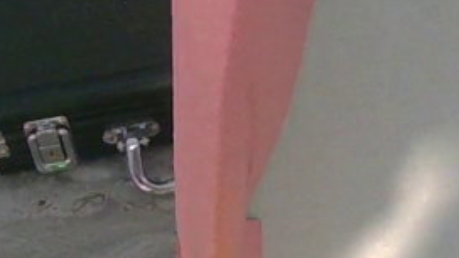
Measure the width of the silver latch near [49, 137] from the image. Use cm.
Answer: ~2.5 centimetres
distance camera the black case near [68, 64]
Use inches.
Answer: ~16.2 inches
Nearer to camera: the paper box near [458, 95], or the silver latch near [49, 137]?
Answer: The paper box
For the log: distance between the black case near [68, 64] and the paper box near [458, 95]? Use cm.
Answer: ~31.6 centimetres
